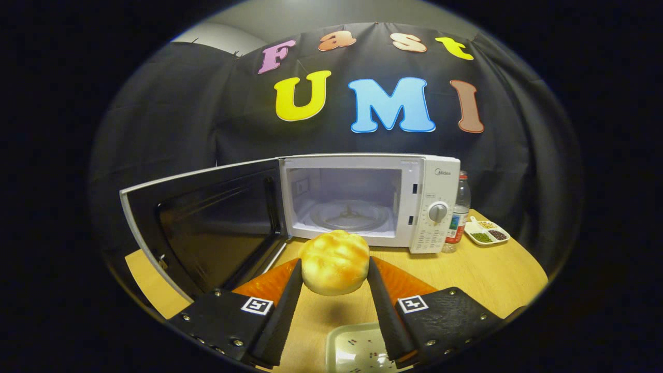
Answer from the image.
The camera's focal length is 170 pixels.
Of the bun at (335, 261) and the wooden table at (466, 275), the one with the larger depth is the wooden table.
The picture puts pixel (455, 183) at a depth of 26 cm.
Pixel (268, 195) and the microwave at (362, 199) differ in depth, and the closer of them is pixel (268, 195).
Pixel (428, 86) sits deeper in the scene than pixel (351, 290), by 38 cm.
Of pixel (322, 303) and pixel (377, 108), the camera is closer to pixel (322, 303).
